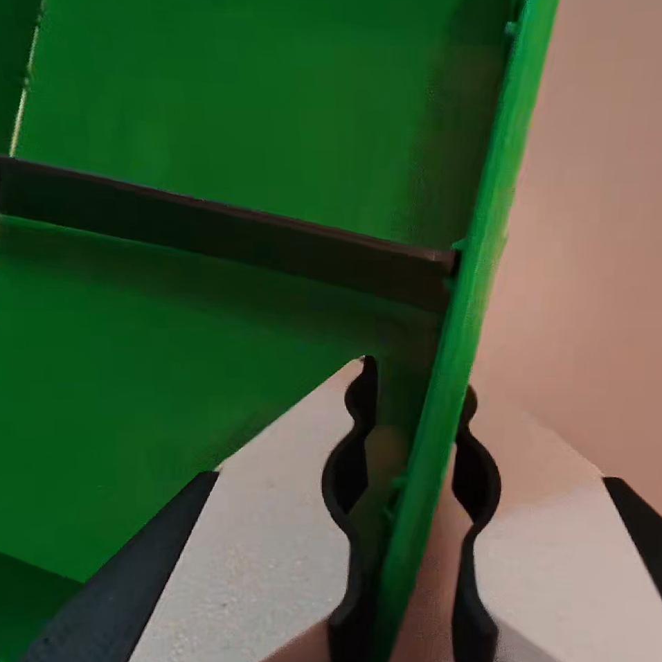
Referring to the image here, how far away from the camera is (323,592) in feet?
0.228

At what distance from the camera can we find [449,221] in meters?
0.182

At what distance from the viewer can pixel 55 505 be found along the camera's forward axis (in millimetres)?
215

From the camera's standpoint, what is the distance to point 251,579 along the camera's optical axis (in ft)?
0.240

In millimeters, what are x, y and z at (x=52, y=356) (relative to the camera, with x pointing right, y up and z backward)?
(-99, -12, -223)

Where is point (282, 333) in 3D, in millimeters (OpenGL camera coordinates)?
(-14, -3, -195)

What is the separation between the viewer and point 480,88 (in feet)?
0.603

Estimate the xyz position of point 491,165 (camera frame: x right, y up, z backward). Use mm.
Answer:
(29, 28, -99)

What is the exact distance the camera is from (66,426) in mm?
218

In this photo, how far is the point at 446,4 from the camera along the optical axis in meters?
0.191

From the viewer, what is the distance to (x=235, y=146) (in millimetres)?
210

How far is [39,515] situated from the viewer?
21.6 centimetres
